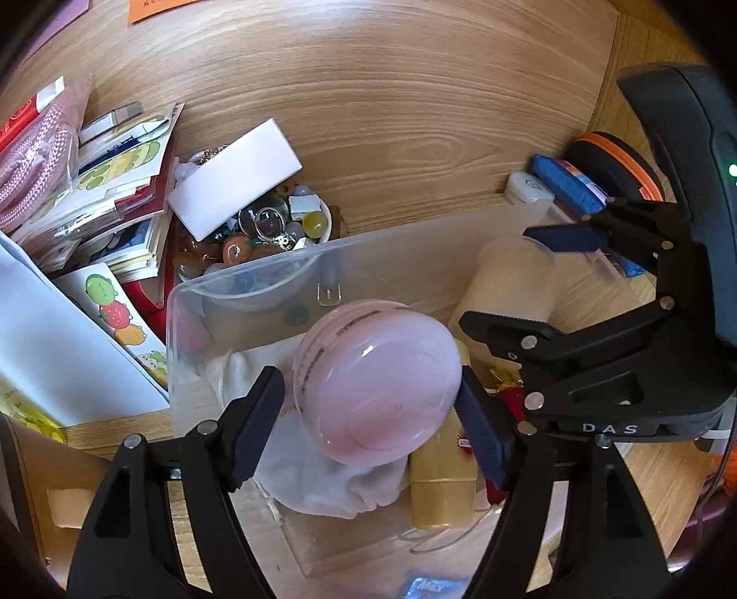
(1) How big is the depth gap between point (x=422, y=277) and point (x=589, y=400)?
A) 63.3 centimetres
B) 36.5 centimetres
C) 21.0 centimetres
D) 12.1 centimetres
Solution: D) 12.1 centimetres
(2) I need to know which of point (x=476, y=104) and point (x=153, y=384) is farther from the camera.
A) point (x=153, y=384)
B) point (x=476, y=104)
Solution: B) point (x=476, y=104)
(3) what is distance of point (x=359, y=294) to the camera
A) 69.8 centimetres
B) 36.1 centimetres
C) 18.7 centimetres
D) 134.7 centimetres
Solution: C) 18.7 centimetres
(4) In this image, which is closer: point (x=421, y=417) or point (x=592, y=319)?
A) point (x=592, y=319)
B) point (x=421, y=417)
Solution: B) point (x=421, y=417)
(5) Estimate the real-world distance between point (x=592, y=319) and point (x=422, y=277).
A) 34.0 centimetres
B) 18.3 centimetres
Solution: B) 18.3 centimetres
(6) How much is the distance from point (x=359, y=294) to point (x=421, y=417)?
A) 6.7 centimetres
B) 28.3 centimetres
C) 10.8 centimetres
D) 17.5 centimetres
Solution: C) 10.8 centimetres
